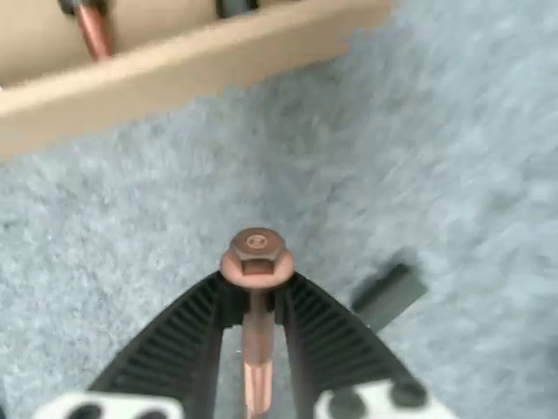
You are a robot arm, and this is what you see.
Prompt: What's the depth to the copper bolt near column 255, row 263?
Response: Looks like 4.5 in.

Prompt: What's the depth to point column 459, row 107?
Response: Looks like 7.5 in.

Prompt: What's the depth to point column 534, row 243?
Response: Looks like 8.0 in.

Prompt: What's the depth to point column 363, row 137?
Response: Looks like 7.4 in.

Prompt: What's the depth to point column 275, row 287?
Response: Looks like 4.6 in.

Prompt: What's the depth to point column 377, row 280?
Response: Looks like 7.8 in.

